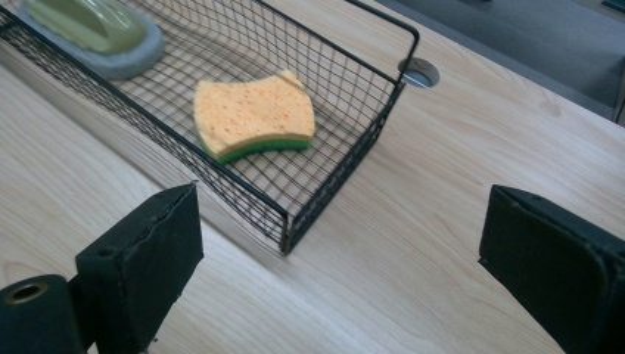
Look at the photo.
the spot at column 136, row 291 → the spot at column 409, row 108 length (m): 0.320
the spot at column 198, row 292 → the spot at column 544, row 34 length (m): 1.813
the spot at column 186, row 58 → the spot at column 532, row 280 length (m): 0.352
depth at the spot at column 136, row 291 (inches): 2.4
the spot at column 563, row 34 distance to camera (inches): 56.9
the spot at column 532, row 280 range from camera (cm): 7.4
